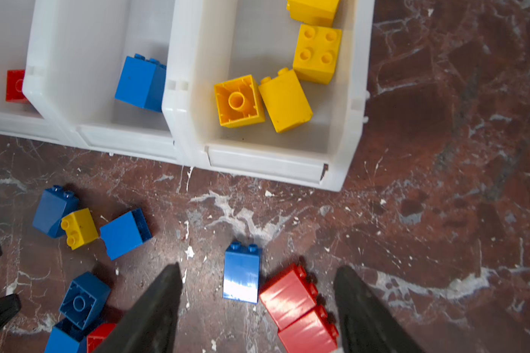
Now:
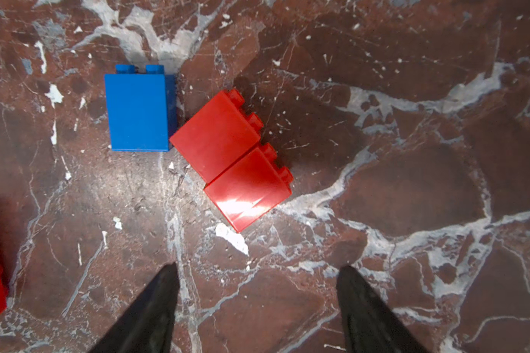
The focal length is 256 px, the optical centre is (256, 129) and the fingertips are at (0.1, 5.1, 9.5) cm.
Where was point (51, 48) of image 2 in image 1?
[193, 225]
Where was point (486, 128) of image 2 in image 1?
[483, 315]
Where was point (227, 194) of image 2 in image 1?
[292, 340]
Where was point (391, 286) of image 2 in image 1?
out of view
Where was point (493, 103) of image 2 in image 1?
[485, 296]
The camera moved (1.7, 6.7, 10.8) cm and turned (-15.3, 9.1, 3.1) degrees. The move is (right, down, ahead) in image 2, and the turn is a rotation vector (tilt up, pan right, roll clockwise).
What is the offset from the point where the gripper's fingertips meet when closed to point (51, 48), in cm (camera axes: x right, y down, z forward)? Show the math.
Match in image 1: (193, 225)
Lens distortion: small, but non-square pixels can throw off triangulation
Depth by eye ≈ 14.3 cm
Right of the camera ≈ -11.5 cm
Down from the camera ≈ -4.2 cm
Offset = (right, down, depth) - fingertips = (-11.5, -4.2, 14.3) - (0.1, 5.1, 9.5) = (-11.6, -9.3, 4.8) cm
Is that point where the fingertips would close? no
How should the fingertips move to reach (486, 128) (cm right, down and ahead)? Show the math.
Match in image 1: (483, 315)
Lens distortion: small
Corrected for the turn = (483, 315) rotated by (15.3, -9.1, -3.1) degrees = (403, 204)
Disparity in x = 403 - 486 = -83 px
Pixels from centre = 403 - 256 = 147 px
Depth = (focal length × move right - pixels from centre × move ahead) / disparity = (256 × 1.7 - 147 × 10.8) / (-83) = (435.2 - 1587.6) / (-83) = -1152.4 / (-83) = 13.9 cm
Right of the camera = (x - centre x) × depth / focal length = (486 - 256) × 13.9 / 256 = 12.5 cm
Down from the camera = (y - centre y) × depth / focal length = (128 - 129) × 13.9 / 256 = -0.1 cm
Offset = (right, down, depth) - fingertips = (12.5, -0.1, 13.9) - (0.1, 5.1, 9.5) = (12.4, -5.2, 4.4) cm
Is that point where the fingertips would close? no
